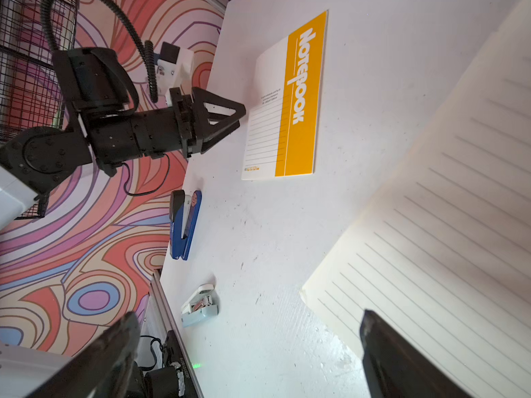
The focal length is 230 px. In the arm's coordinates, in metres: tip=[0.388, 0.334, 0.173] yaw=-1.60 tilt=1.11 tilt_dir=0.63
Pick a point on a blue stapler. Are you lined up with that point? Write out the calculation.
Blue stapler: pixel (189, 226)
Where the gripper would land if lowered straight down: (399, 302)
Offset right in the image: about -0.401 m
Offset up in the image: about 0.115 m
Image right, in the arm's axes = (cos(yaw), sin(yaw)) = (cos(-1.60), sin(-1.60)) = (-0.029, -1.000)
Image up, in the arm's axes = (-sin(yaw), cos(yaw)) = (1.000, -0.029)
Move = offset right * image right + offset up * image up = -0.401 * (-0.029, -1.000) + 0.115 * (1.000, -0.029) = (0.127, 0.398) m
Target = tip + move = (0.388, 0.334) + (0.127, 0.398) = (0.515, 0.732) m
Distance to move = sqrt(0.127^2 + 0.398^2) = 0.418 m
Lined up (within 0.02 m)? 0.418 >= 0.02, so no
